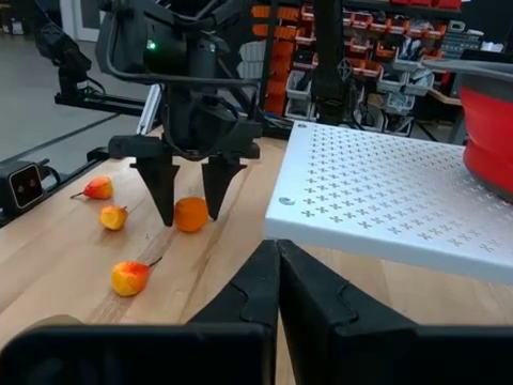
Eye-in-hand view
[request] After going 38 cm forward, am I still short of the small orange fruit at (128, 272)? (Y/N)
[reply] N
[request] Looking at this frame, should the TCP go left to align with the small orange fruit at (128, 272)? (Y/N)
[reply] Y
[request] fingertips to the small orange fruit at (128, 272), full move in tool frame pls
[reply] 11.0 cm to the left; 11.5 cm down; 16.5 cm forward
